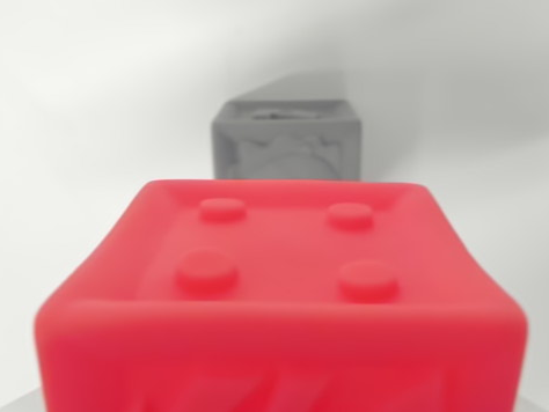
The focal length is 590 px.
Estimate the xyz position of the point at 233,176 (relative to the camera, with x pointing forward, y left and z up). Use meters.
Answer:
(0.212, 0.015, 0.011)

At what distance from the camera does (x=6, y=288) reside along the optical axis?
0.949ft

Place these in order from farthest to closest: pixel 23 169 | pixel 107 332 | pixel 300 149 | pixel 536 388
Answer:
pixel 536 388, pixel 23 169, pixel 300 149, pixel 107 332

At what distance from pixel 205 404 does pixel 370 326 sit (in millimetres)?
21

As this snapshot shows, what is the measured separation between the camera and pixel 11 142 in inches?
10.49

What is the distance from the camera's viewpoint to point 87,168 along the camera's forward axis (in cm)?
26.9

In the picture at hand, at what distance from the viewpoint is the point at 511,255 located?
0.275 m

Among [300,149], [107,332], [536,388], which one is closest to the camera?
[107,332]

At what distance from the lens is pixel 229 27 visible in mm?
247

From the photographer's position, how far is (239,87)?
10.05 inches

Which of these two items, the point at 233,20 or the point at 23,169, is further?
the point at 23,169

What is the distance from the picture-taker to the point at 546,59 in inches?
9.73

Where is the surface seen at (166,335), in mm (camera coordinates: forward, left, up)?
(66, 12, -14)

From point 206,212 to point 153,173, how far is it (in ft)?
0.603

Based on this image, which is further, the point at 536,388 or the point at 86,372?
the point at 536,388

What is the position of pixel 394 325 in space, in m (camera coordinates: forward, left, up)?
(0.067, -0.014, -0.014)

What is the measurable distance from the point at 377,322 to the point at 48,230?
0.243 metres

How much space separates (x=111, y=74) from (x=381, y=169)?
126 mm

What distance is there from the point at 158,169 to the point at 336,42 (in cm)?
9.8

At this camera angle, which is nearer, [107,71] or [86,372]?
[86,372]

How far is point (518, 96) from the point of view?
252 millimetres

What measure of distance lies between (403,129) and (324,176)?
6.6 centimetres

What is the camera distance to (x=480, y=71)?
0.250 meters
